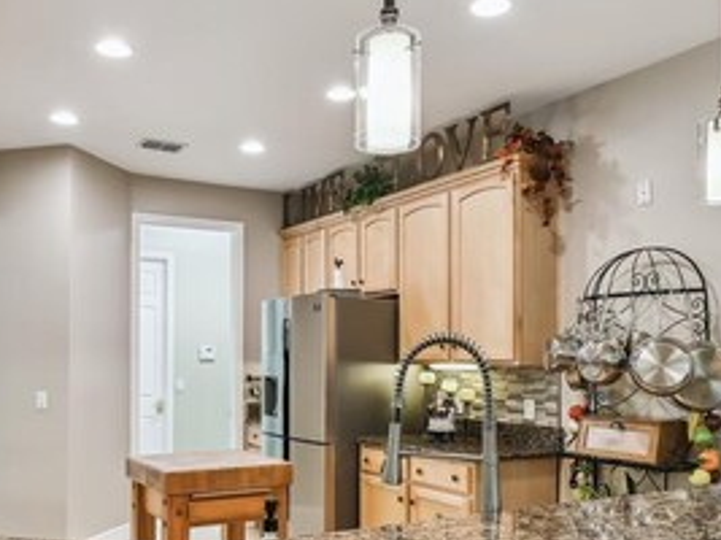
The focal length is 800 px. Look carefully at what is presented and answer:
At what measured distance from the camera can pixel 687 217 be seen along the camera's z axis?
370 centimetres

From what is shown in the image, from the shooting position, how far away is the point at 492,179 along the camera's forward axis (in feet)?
14.3

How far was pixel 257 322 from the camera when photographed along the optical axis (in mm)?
6357

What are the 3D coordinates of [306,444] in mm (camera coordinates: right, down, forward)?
(-338, 1077, 4825)

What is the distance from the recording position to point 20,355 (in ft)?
16.8

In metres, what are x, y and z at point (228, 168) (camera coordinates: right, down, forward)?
(-0.96, -0.71, 5.82)

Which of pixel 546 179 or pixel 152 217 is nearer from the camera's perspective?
pixel 546 179

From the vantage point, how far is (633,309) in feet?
12.8

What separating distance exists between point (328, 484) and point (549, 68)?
2527mm

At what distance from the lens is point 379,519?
4.61 m

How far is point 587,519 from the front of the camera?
67.8 inches

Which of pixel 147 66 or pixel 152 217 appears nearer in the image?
pixel 147 66

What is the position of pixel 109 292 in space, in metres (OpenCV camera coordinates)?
(-1.75, 0.17, 5.47)

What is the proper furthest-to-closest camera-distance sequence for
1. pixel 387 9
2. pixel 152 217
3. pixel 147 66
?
1. pixel 152 217
2. pixel 147 66
3. pixel 387 9

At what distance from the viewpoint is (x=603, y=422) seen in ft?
12.2

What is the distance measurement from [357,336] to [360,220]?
939mm

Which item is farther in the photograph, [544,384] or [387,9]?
[544,384]

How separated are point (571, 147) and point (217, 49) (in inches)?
73.5

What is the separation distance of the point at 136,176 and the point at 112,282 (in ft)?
2.85

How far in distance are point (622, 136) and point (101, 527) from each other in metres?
4.01

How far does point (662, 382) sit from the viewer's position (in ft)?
11.5

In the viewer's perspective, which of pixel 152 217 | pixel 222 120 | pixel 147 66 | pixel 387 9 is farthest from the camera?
pixel 152 217

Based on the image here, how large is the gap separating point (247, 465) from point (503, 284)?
5.28ft
